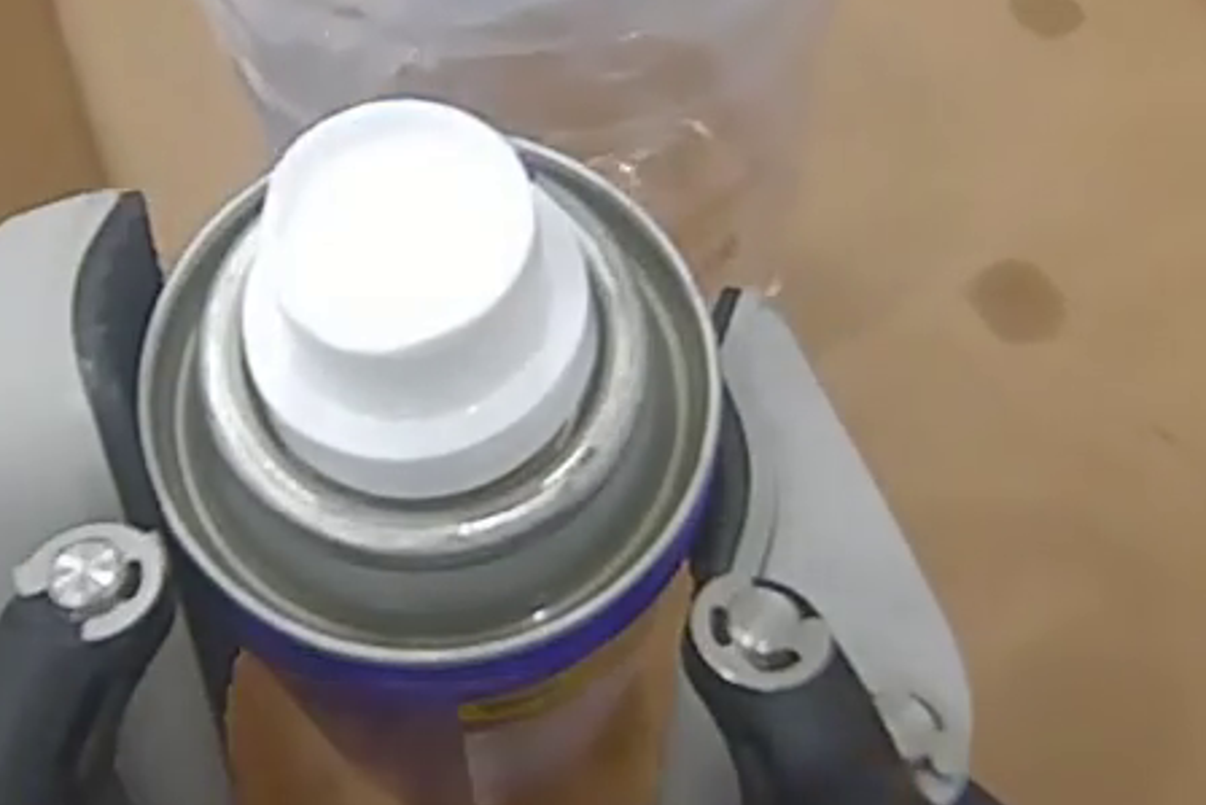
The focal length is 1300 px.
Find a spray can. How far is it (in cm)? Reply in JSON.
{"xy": [413, 450], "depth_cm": 9.4}
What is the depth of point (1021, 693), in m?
0.18
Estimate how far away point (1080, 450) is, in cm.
19.2
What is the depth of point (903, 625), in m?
0.10
